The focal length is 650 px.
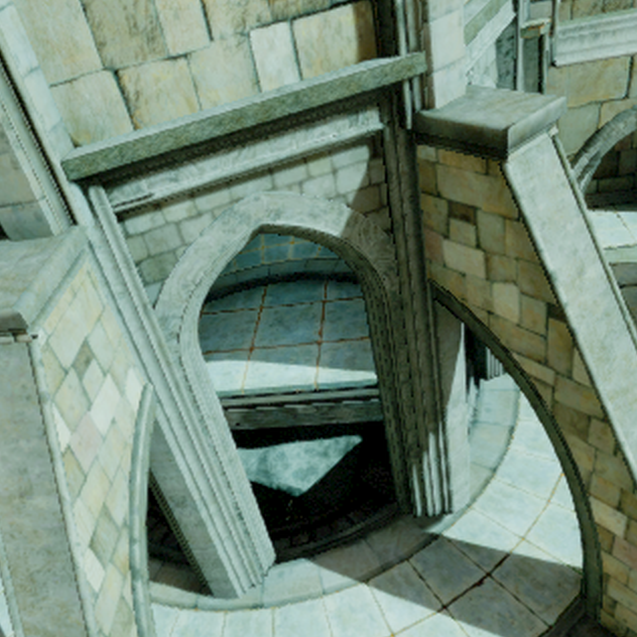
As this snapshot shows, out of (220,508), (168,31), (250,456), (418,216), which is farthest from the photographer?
(250,456)

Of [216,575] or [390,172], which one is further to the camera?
[216,575]

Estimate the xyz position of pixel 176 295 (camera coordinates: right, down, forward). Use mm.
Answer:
(-1573, -245, 6985)

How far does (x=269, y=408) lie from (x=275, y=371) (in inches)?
37.5

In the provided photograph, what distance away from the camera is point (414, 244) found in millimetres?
7537

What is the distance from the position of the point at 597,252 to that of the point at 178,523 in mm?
6207

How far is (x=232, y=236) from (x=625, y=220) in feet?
42.1

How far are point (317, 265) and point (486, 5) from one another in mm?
10515

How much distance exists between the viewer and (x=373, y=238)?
7.42 meters

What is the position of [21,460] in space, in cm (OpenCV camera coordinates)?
(-252, 120, 526)

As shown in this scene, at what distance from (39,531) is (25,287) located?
2.10 meters

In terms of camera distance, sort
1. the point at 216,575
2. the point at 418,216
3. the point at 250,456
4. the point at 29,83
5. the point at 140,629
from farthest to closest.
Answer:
the point at 250,456
the point at 216,575
the point at 418,216
the point at 140,629
the point at 29,83

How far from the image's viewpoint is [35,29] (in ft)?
17.5

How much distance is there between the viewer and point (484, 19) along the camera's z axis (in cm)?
714

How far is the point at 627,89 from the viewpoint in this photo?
32.0 ft

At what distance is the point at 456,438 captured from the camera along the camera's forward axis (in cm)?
949

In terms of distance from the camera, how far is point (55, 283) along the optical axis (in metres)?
5.33

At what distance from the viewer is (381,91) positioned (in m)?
6.41

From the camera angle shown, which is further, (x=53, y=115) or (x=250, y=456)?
(x=250, y=456)

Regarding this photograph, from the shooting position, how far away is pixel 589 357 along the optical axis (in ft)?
21.2

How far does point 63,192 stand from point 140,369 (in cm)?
223

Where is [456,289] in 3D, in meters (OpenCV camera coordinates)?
(1.55, -0.32, 7.49)

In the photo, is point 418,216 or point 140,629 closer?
point 140,629
